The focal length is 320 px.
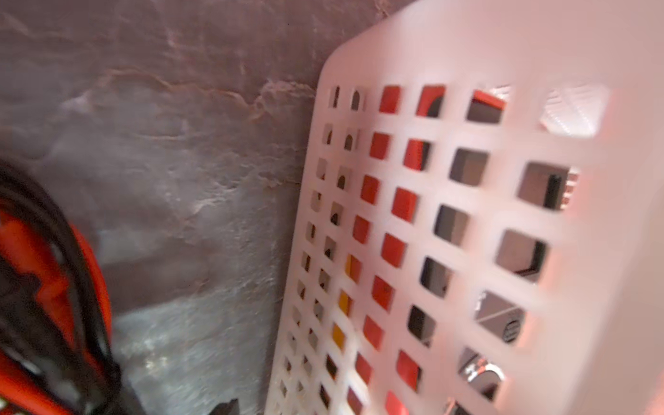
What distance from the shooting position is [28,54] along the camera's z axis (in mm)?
73

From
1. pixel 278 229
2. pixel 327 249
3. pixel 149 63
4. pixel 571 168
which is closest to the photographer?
pixel 571 168

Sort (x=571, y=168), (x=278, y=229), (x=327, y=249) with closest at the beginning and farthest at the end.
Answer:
(x=571, y=168)
(x=327, y=249)
(x=278, y=229)

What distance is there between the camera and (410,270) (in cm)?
7.2

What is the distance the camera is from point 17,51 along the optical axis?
71 millimetres

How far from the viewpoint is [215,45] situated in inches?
3.85

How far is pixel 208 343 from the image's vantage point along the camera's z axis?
0.394 feet

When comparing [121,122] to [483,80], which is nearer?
[483,80]

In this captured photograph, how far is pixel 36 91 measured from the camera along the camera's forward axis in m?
0.074

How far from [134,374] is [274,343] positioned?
58mm

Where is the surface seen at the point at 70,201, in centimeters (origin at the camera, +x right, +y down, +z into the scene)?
(-6.3, -0.1, 8.2)

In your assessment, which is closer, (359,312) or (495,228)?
(495,228)

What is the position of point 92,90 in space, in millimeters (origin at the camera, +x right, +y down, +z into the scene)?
(-56, -25, 81)

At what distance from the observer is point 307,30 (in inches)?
4.62

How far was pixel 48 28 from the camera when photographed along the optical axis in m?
0.074

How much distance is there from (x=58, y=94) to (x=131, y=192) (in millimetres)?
25

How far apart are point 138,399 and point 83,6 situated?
105 millimetres

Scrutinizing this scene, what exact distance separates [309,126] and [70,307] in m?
0.090

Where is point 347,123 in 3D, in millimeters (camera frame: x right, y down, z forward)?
(5, -24, 102)

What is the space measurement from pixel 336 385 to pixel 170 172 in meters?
0.077

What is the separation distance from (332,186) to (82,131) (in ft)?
0.215

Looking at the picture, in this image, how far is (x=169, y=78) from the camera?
0.301ft

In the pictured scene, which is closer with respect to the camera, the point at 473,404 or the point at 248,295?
the point at 473,404
